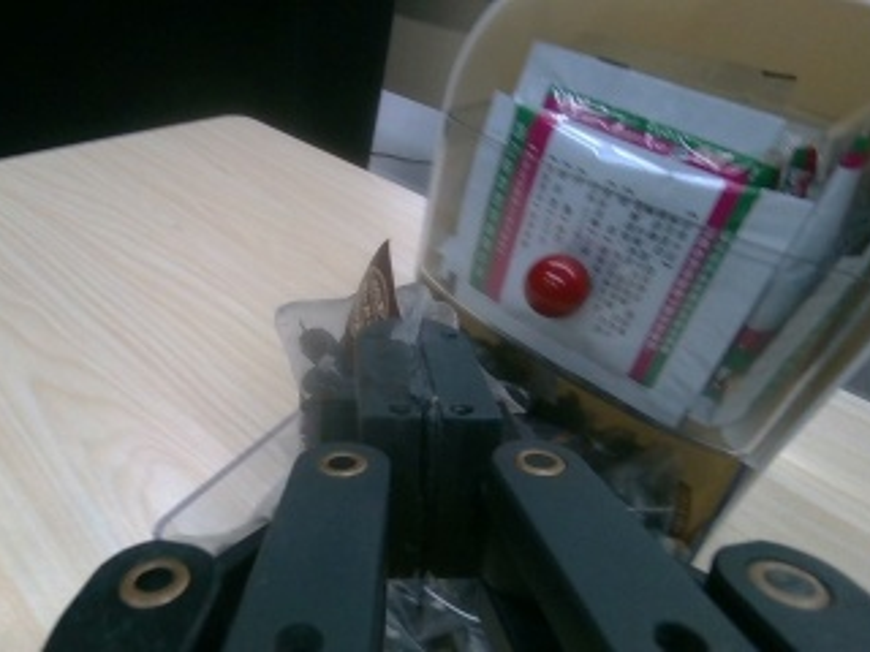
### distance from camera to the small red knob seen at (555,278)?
15.6 cm

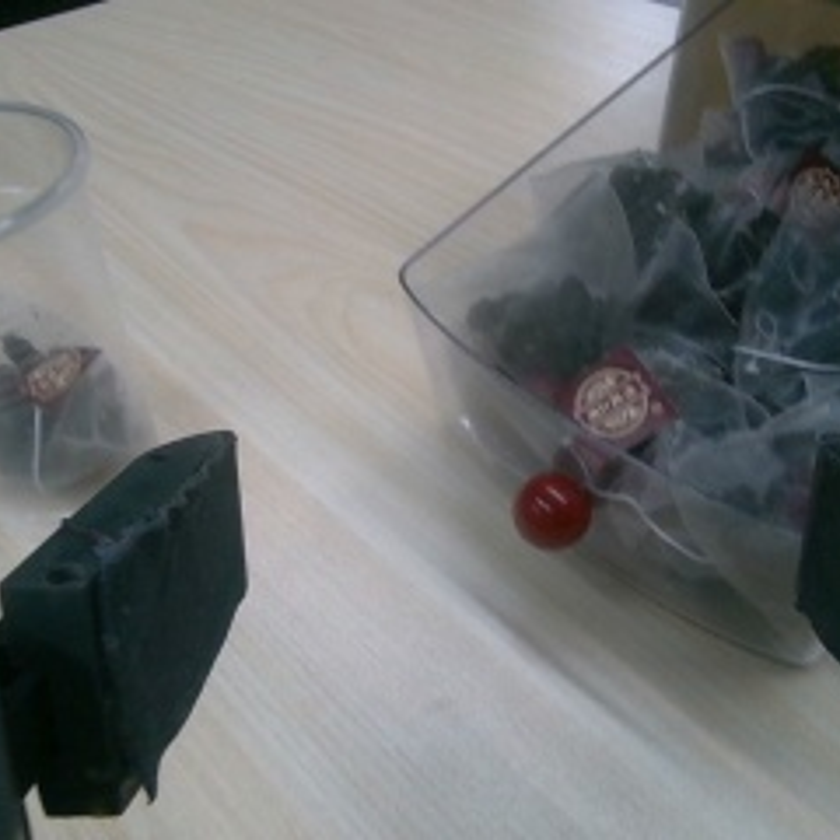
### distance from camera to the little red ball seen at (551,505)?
16.5 cm

